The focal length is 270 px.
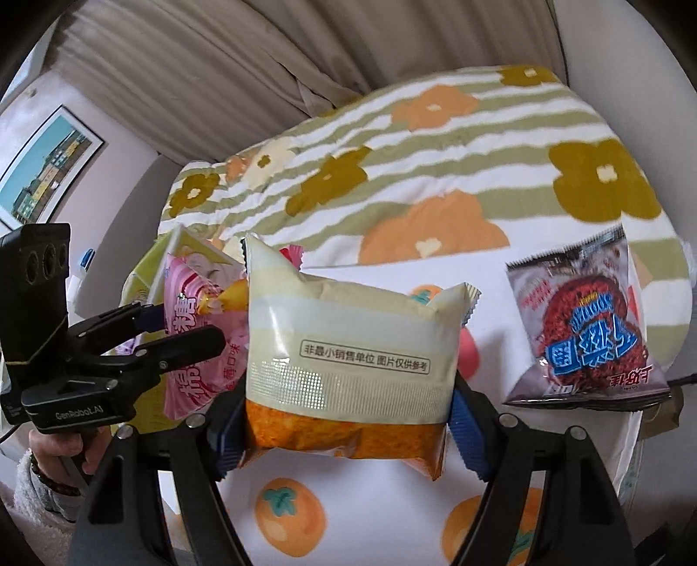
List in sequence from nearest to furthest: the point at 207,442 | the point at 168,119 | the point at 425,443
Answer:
the point at 207,442 < the point at 425,443 < the point at 168,119

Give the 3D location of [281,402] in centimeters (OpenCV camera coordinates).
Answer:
(-2.1, 3.3, 7.7)

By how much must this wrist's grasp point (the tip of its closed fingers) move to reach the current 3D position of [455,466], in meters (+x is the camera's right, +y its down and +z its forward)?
(0.080, 0.093, 0.031)

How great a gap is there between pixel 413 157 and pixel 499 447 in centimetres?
68.8

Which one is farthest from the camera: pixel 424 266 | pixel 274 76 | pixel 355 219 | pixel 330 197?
pixel 274 76

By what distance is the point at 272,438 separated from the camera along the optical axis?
7.5 cm

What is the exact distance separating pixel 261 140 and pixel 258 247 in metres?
1.613

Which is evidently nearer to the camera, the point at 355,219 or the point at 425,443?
the point at 425,443

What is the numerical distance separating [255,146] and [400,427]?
59.90 inches

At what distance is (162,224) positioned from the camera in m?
1.107

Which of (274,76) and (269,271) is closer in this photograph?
(269,271)

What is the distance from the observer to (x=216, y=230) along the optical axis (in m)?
0.992

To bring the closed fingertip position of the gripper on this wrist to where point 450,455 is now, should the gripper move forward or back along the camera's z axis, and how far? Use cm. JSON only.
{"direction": "forward", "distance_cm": 3.8}

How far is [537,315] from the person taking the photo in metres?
0.144

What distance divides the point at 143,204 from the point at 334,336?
167.9 cm

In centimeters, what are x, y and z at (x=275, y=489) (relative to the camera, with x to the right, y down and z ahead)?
(-7.5, 19.9, 21.5)

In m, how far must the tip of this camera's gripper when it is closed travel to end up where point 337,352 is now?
0.051

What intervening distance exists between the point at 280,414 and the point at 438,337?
6.1 cm

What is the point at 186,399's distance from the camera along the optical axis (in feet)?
0.487

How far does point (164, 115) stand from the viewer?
101.7cm

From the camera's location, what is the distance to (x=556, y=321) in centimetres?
12.8

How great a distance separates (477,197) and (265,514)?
0.612m

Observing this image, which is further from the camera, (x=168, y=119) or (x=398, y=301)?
(x=168, y=119)

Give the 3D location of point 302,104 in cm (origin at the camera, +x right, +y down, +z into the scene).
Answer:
(-22.2, -93.5, 104.9)

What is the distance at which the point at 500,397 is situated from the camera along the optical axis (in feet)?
0.545

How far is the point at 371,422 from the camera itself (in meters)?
0.079

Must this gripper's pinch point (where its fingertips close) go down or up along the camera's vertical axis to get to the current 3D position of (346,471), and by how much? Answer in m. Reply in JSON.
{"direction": "down", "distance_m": 0.117}
